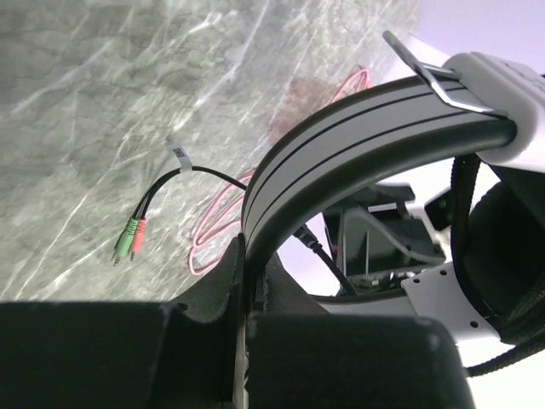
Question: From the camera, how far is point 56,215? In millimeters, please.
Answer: It's roughly 191 millimeters from the lens.

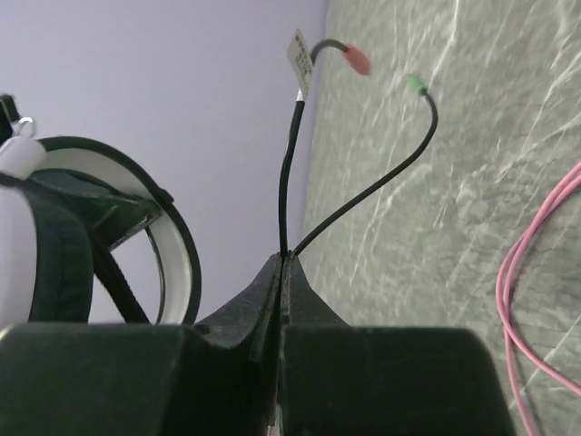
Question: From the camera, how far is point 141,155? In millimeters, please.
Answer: It's roughly 761 millimeters from the lens.

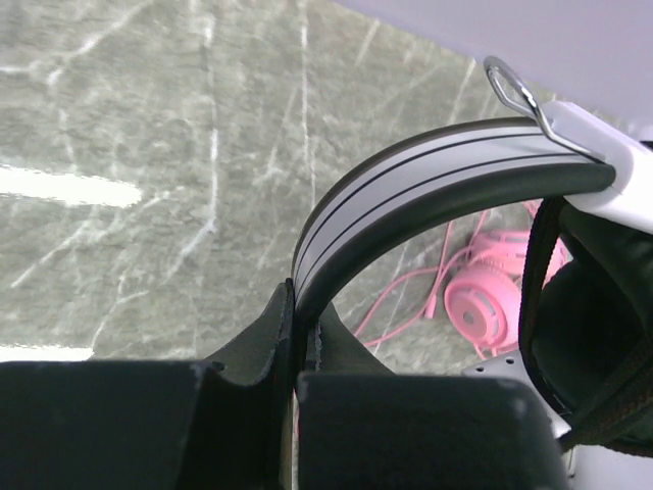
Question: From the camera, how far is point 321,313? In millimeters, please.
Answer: It's roughly 114 millimeters from the lens.

